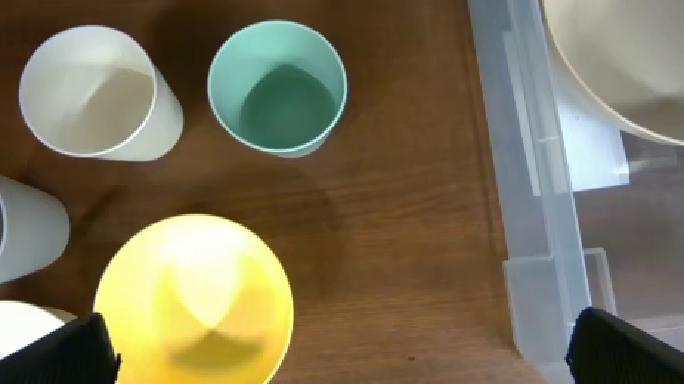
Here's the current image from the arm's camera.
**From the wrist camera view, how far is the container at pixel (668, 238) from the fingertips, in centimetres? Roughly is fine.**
34

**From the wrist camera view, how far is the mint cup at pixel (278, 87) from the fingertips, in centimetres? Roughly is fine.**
28

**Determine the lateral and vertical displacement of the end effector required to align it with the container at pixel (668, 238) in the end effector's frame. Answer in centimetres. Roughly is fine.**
23 to the right, 12 down

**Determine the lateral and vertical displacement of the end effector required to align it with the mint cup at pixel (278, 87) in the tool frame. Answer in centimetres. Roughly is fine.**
5 to the left, 3 down

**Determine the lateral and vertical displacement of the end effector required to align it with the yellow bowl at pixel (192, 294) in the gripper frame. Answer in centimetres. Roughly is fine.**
11 to the left, 15 down

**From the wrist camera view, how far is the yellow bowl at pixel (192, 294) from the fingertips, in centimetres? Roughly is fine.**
26

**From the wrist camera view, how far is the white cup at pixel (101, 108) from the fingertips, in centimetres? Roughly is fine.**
30

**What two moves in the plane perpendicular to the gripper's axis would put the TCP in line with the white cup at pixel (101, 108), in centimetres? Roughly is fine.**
17 to the left, 4 down

